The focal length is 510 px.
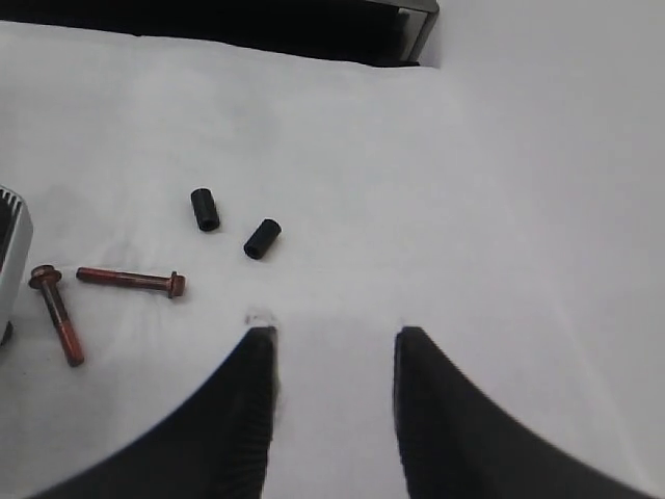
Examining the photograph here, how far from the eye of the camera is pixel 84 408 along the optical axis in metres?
0.320

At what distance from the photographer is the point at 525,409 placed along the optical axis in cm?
42.2

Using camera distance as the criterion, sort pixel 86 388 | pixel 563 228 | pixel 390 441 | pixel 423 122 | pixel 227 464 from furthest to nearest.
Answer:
1. pixel 423 122
2. pixel 563 228
3. pixel 390 441
4. pixel 86 388
5. pixel 227 464

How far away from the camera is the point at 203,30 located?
24.29 inches

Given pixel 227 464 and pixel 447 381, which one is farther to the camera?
pixel 447 381

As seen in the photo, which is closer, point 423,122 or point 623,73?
point 623,73

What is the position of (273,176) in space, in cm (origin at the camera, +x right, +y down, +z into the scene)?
(-6.3, -4.8, 49.5)

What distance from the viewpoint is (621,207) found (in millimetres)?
441

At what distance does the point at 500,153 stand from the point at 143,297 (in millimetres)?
422

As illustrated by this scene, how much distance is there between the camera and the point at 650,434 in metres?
0.413

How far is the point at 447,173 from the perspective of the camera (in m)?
0.583

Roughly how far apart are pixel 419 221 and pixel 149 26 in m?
0.390

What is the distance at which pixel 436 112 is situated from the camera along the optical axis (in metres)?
0.653

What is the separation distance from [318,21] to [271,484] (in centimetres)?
53.6

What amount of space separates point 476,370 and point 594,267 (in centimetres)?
15.1

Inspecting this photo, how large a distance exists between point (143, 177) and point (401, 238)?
9.68 inches

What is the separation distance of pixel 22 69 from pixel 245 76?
21.7 cm

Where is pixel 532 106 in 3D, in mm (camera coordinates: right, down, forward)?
(210, -128, 544)

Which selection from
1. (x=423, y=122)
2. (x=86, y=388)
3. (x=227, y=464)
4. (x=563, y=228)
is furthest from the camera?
(x=423, y=122)

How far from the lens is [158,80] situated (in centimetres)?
52.5

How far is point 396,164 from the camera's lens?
564 millimetres

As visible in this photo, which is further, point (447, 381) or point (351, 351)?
point (351, 351)

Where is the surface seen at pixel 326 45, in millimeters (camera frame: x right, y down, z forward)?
(-15, -242, 679)
